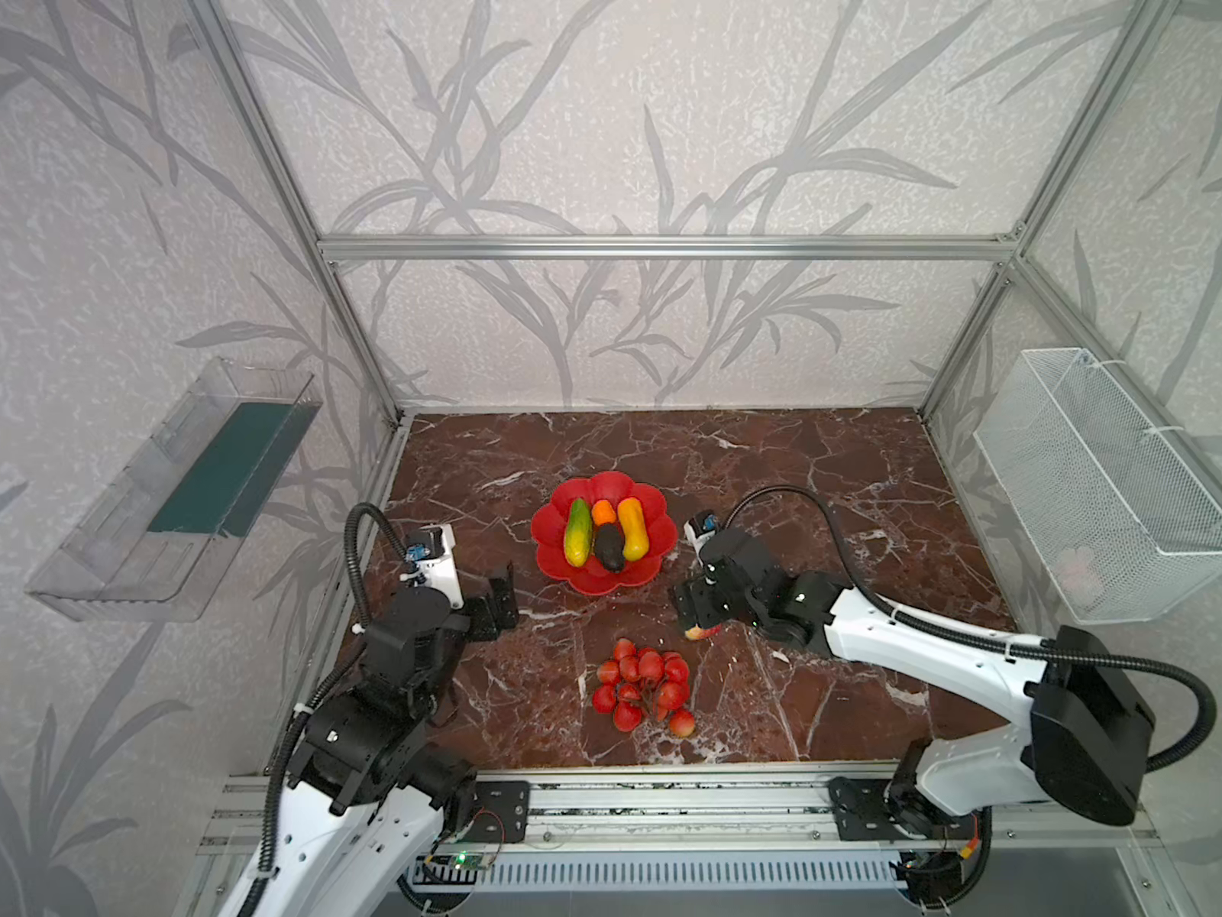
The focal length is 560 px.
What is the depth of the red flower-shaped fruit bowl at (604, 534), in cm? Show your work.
Edge pixels: (546, 505), (662, 563)
True span ≈ 23.7 cm
Span in the image = sqrt((662 - 546)^2 + (563 - 505)^2) = 130 px
Distance = focal length * true span / span in the image = 560 * 23.7 / 130 = 102.1 cm
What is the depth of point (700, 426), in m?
1.219
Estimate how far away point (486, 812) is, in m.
0.744
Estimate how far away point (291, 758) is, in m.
0.471
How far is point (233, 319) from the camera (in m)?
0.797
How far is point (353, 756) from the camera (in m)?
0.462
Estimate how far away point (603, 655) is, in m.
0.896
